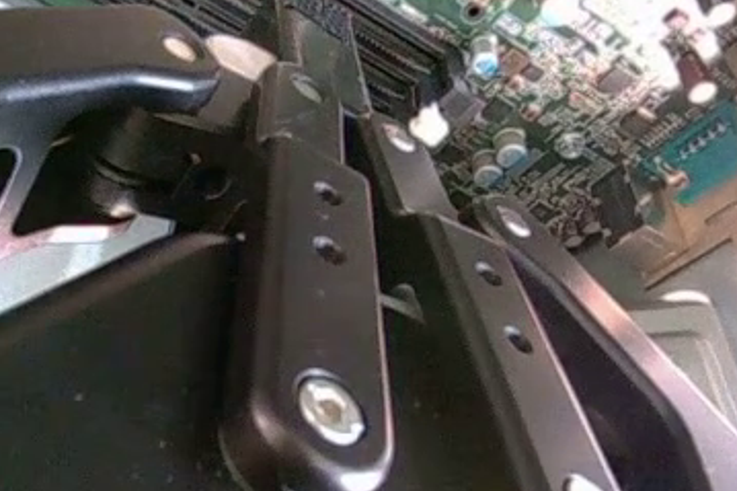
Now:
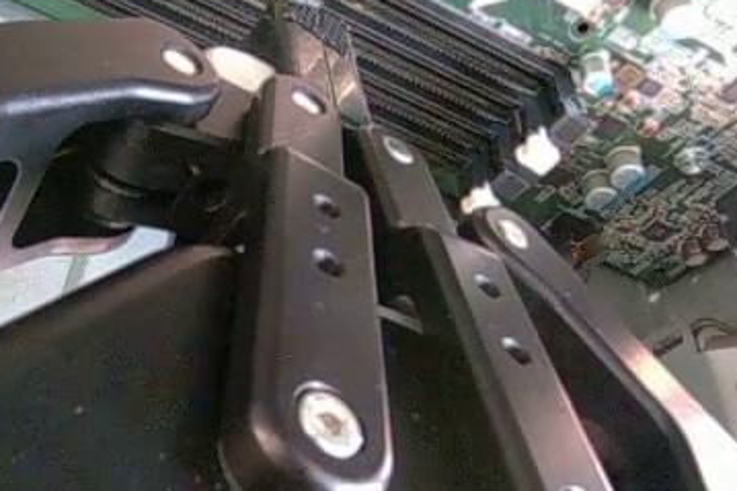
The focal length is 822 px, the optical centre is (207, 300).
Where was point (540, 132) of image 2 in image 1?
[432, 107]
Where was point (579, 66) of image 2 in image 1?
[470, 48]
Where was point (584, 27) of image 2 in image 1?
[474, 11]
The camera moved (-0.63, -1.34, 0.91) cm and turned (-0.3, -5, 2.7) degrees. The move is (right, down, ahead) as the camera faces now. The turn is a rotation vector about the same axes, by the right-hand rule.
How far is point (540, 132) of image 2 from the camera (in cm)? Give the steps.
In image 1: (432, 107)
Lens distortion: small
With the camera's turn undone = (432, 107) rotated by (0.3, 5, -2.7) degrees = (502, 85)
Parallax in y = 85 - 132 = -47 px
Pixels from centre = 85 - 300 = -215 px
Depth = (focal length * move down - pixels from centre * move ahead) / parallax = (822 * (-1.34) - (-215) * 0.91) / (-47) = (-1101.48 - (-195.65)) / (-47) = -905.83 / (-47) = 19.3 cm
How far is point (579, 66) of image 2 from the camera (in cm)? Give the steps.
In image 1: (470, 48)
Lens distortion: small
With the camera's turn undone = (470, 48) rotated by (0.3, 5, -2.7) degrees = (539, 21)
Parallax in y = 21 - 66 = -45 px
Pixels from centre = 21 - 300 = -279 px
Depth = (focal length * move down - pixels from centre * move ahead) / parallax = (822 * (-1.34) - (-279) * 0.91) / (-45) = (-1101.48 - (-253.89)) / (-45) = -847.59 / (-45) = 18.8 cm
